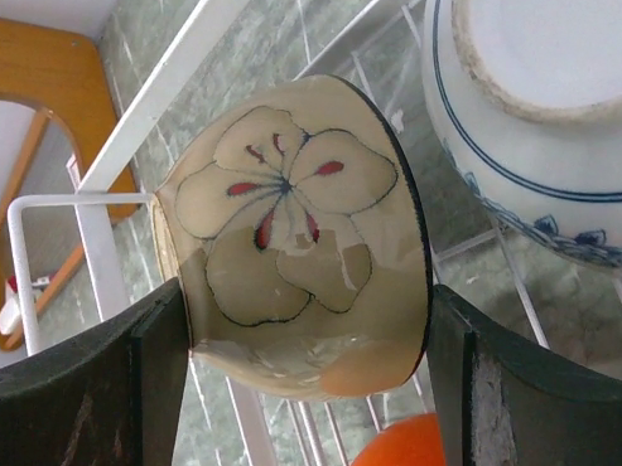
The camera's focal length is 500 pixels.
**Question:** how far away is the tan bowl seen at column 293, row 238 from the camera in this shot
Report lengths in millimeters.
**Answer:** 124

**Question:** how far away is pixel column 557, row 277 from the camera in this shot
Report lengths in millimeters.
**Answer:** 184

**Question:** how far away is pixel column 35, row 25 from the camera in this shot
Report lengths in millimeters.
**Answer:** 445

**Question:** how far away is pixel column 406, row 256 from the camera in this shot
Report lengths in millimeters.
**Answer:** 122

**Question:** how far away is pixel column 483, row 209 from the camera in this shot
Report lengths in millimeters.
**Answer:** 204

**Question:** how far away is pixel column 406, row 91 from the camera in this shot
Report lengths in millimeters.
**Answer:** 228

